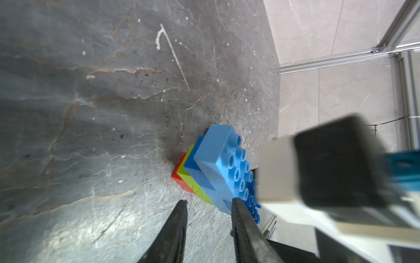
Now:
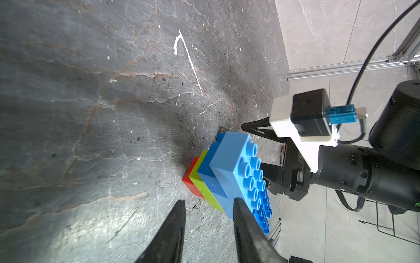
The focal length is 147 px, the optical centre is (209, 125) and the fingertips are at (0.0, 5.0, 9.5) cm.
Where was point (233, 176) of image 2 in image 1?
[217, 167]
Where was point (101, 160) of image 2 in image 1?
[81, 159]
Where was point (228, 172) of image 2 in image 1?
[212, 163]
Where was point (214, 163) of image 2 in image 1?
[198, 156]
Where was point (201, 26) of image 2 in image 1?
[184, 20]
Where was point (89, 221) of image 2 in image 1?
[71, 222]
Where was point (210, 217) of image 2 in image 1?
[203, 212]
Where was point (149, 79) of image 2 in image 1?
[130, 75]
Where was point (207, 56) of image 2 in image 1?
[193, 50]
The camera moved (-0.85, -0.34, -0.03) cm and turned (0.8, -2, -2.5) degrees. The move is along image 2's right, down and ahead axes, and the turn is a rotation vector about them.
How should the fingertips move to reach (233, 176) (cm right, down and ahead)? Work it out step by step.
In image 1: (217, 167)
Lens distortion: small
With the camera's turn undone = (217, 167) rotated by (-0.8, 2, 2.5) degrees = (220, 170)
Disparity in x = 220 - 233 = -13 px
Pixels from centre = 220 - 209 = 11 px
Depth = (focal length * move right - pixels from centre * move ahead) / disparity = (147 * (-0.85) - 11 * (-0.03)) / (-13) = (-124.95 - (-0.33)) / (-13) = -124.62 / (-13) = 9.6 cm
Right of the camera ~ 1.6 cm
Down from the camera ~ 3.1 cm
From the fingertips = (right, down, depth) - fingertips = (1.6, 3.1, 9.6) - (0.0, 5.0, 9.5) = (1.6, -1.9, 0.1) cm
Is that point where the fingertips would close? maybe
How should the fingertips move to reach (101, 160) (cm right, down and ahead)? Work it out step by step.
In image 1: (81, 159)
Lens distortion: small
With the camera's turn undone = (81, 159) rotated by (-0.8, 2, 2.5) degrees = (88, 155)
Disparity in x = 88 - 101 = -13 px
Pixels from centre = 88 - 209 = -121 px
Depth = (focal length * move right - pixels from centre * move ahead) / disparity = (147 * (-0.85) - (-121) * (-0.03)) / (-13) = (-124.95 - 3.63) / (-13) = -128.58 / (-13) = 9.9 cm
Right of the camera ~ -7.3 cm
Down from the camera ~ 2.2 cm
From the fingertips = (right, down, depth) - fingertips = (-7.3, 2.2, 9.9) - (0.0, 5.0, 9.5) = (-7.3, -2.8, 0.4) cm
Is that point where the fingertips would close? no
